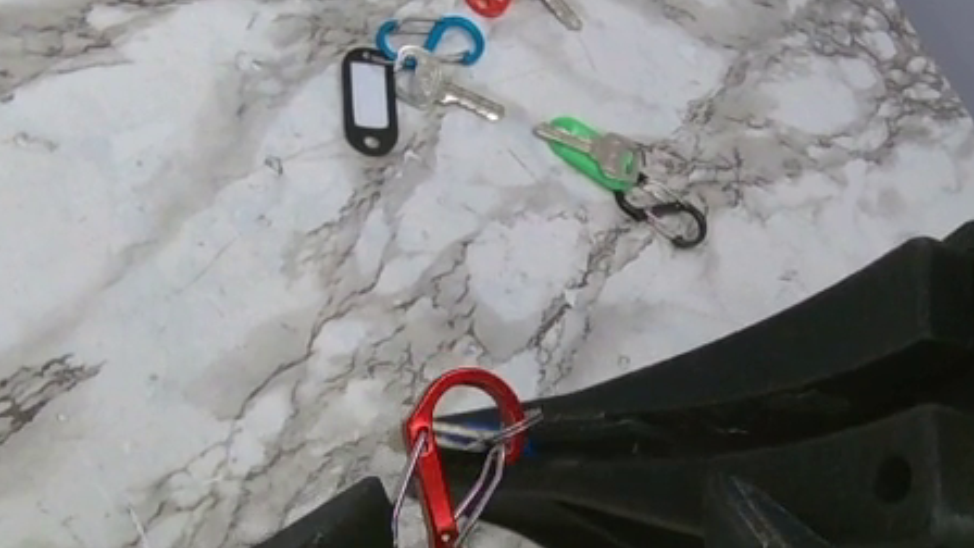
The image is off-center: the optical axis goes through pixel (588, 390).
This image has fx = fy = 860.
Input: Using camera axes x right, y down, z forward, what displacement in inches would take the gripper's fingertips to the orange S-shaped metal carabiner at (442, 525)?
Output: (-0.8, 0.2, 0.2)
Input: In inches, what are the coordinates of the green-tagged key in a camera-aligned frame (x right, y down, z forward) whose origin is the gripper's fingertip point?
Output: (0.6, -5.0, 10.1)
